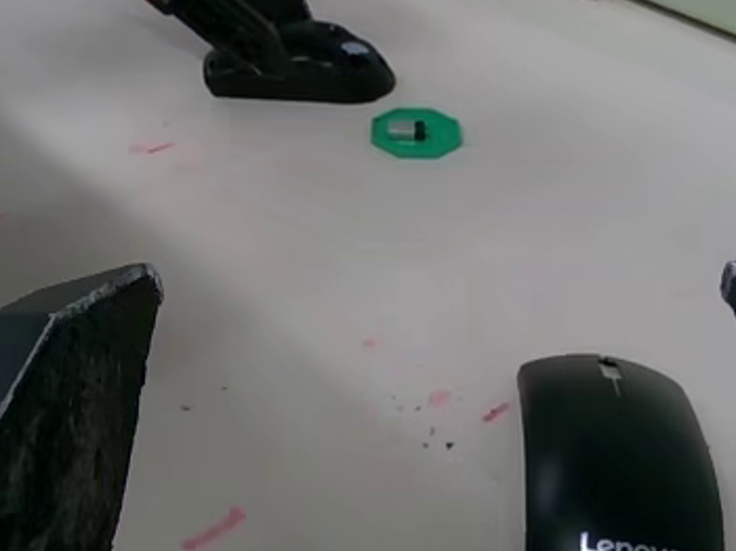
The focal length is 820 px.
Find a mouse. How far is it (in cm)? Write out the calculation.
Location: (623, 537)
Edges: (527, 526), (722, 522)
Apparent span = √((722 − 527)² + (526 − 522)²) = 195 px
Physical span ≈ 5.3 cm
Depth = focal length × physical span / apparent span = 820 × 5.3 / 195 = 22.3 cm
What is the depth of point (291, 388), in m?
0.282
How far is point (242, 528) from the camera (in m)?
0.238
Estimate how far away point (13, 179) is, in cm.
38.8
